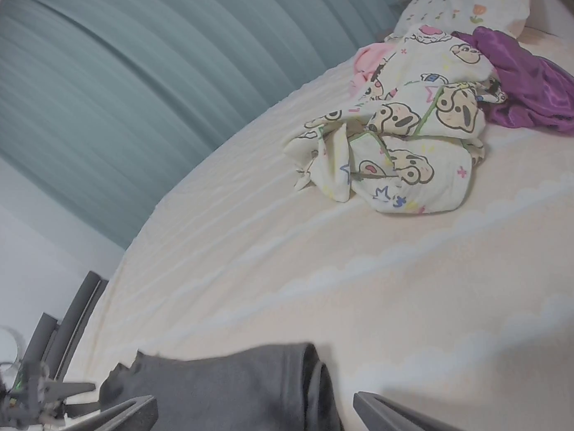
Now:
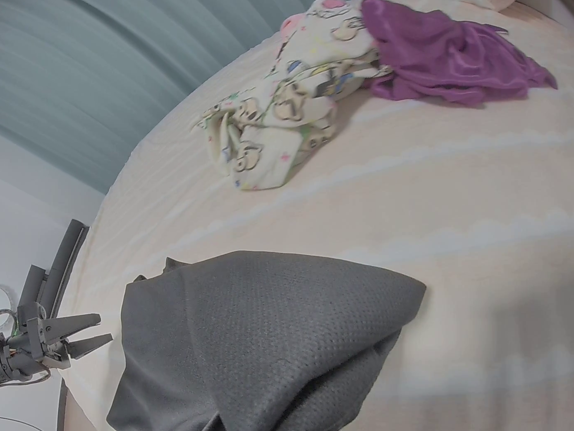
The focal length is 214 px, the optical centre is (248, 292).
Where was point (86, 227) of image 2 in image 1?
[104, 280]
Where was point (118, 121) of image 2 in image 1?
[142, 176]
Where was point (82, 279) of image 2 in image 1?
[100, 336]
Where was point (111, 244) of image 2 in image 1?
[141, 296]
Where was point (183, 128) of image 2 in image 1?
[225, 172]
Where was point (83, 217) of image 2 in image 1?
[102, 270]
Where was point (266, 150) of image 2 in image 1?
[434, 163]
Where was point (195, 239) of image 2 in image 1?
[323, 285]
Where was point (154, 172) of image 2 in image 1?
[197, 215]
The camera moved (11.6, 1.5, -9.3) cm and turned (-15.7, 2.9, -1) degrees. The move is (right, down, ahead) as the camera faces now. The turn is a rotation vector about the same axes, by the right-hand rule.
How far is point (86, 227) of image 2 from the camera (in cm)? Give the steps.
Match in image 1: (104, 280)
Lens distortion: too large to triangulate
Estimated depth ≈ 202.1 cm
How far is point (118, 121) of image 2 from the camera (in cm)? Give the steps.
Match in image 1: (142, 176)
Lens distortion: too large to triangulate
Estimated depth ≈ 127.4 cm
